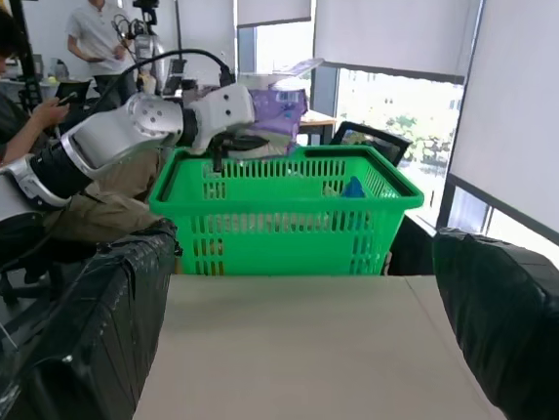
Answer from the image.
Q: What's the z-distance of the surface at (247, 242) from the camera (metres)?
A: about 0.585m
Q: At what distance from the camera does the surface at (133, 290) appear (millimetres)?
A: about 71mm
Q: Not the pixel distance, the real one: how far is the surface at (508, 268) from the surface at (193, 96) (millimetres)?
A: about 400mm
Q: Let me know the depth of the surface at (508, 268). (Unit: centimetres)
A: about 7.5cm
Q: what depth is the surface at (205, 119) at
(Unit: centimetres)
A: about 41.9cm
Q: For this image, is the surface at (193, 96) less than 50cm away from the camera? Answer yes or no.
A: yes
